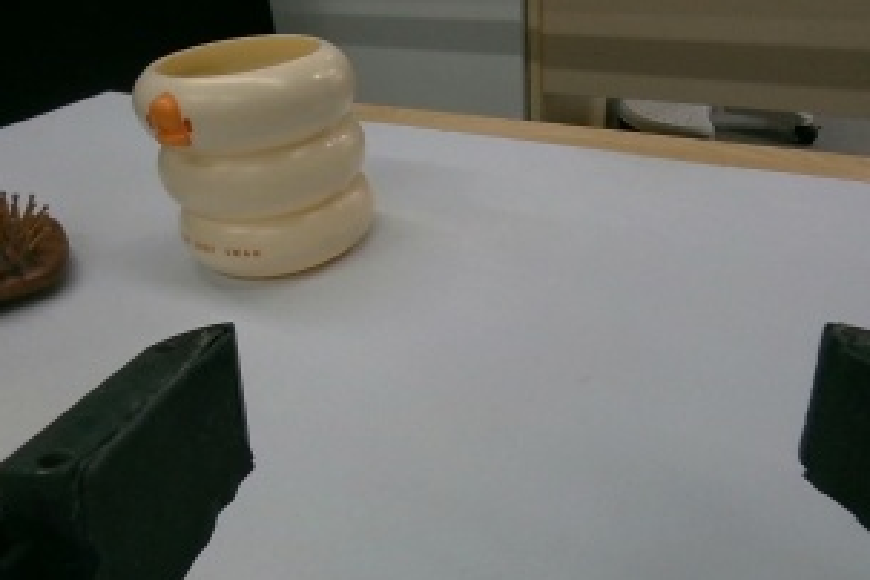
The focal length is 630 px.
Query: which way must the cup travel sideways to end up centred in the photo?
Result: right
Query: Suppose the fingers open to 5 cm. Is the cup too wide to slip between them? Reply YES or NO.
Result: YES
